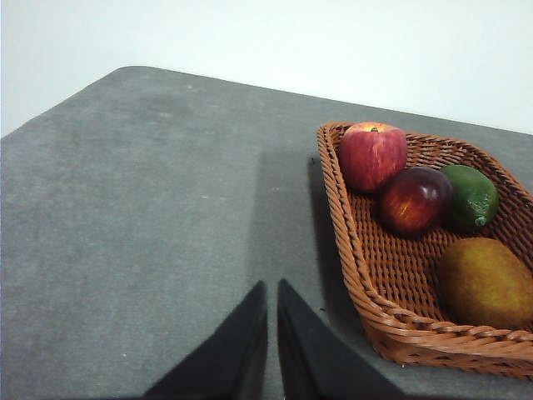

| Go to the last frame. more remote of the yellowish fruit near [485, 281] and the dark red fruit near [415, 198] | The dark red fruit. |
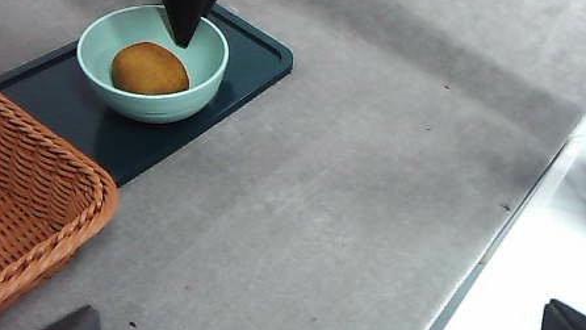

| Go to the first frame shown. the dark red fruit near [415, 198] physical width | 2.7 in. |
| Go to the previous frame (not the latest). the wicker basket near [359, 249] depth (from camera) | 9.3 in. |
